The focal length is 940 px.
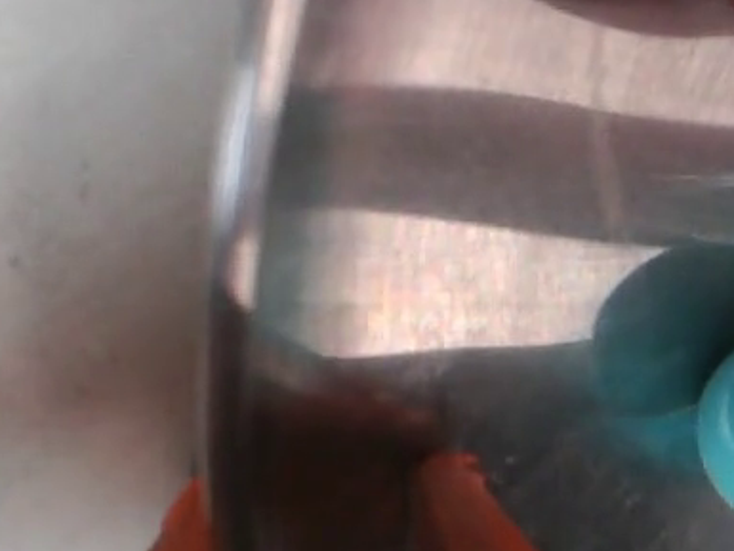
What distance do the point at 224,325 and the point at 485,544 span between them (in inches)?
1.45

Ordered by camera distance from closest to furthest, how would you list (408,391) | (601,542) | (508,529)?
(508,529)
(408,391)
(601,542)

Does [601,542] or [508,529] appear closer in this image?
[508,529]

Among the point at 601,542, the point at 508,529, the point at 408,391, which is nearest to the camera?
the point at 508,529

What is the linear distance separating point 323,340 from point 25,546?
4.1cm

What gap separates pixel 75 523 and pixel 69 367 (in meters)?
0.02

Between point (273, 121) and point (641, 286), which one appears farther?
point (641, 286)

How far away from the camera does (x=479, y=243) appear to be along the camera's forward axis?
0.12 meters

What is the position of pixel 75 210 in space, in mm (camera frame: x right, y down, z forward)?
(-29, -6, 92)

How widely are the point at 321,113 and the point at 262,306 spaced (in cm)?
2.3

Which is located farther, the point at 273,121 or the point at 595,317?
the point at 595,317

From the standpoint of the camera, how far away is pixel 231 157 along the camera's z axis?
0.10 metres

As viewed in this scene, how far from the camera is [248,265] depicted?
0.338ft

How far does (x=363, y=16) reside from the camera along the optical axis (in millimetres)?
98

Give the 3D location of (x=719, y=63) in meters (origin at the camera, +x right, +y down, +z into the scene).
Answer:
(0.044, -0.027, 0.120)

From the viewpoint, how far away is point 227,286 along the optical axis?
10.4cm

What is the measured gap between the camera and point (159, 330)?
0.10 m

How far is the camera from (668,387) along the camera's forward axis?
14.4 cm

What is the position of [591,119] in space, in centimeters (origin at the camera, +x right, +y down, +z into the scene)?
(2.8, -1.9, 11.7)

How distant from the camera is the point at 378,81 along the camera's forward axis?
4.01 inches

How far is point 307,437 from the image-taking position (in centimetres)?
11.4

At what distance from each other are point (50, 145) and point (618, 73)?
0.07 m

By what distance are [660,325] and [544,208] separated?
0.102 ft
